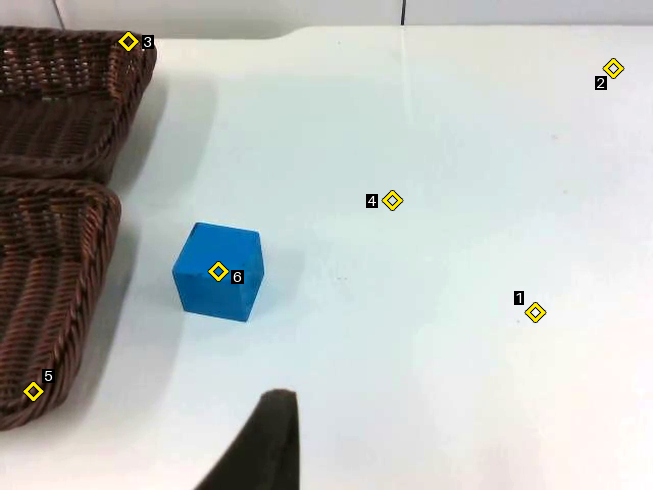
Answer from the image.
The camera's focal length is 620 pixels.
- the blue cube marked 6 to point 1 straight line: 9.4 in
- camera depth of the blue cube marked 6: 17.1 in
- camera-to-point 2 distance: 26.5 in
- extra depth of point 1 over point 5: 4.3 in
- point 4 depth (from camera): 21.6 in
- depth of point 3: 23.0 in
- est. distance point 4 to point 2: 12.6 in
